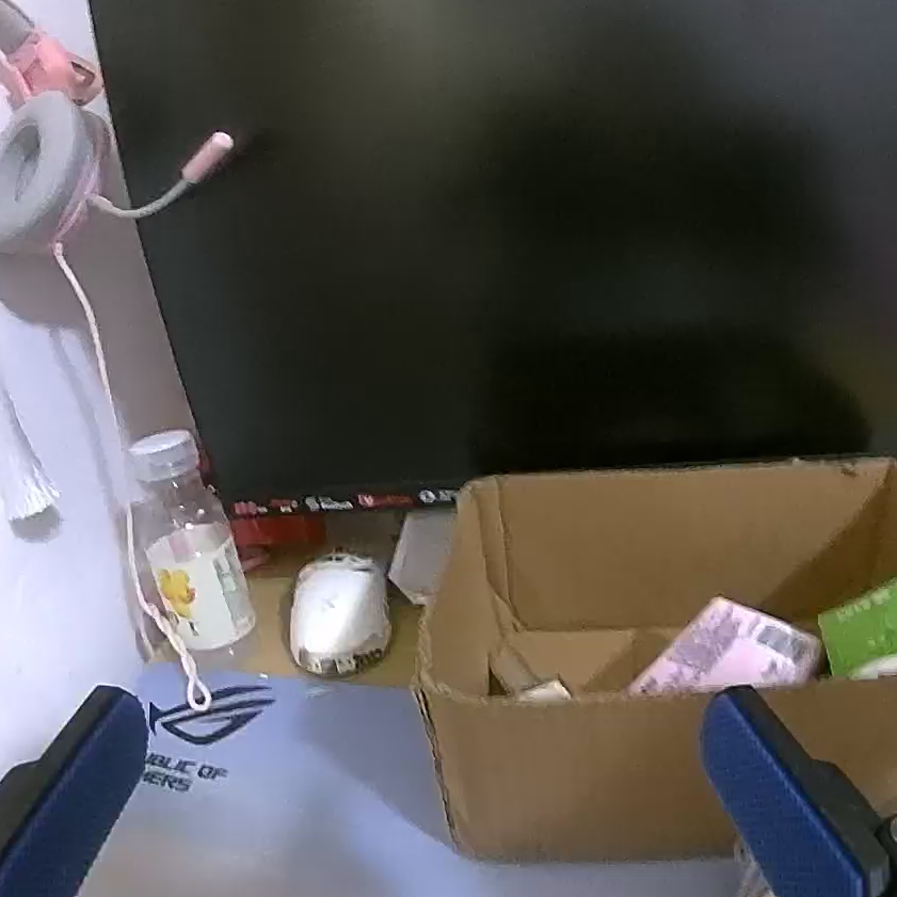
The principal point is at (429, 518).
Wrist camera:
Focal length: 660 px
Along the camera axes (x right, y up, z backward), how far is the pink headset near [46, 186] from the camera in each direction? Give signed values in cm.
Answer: [-19.8, 16.6, -27.4]
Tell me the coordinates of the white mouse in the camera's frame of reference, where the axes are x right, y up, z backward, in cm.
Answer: [-5.2, -7.4, -38.0]
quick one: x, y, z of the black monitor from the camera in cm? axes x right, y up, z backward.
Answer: [9.4, 15.8, -23.8]
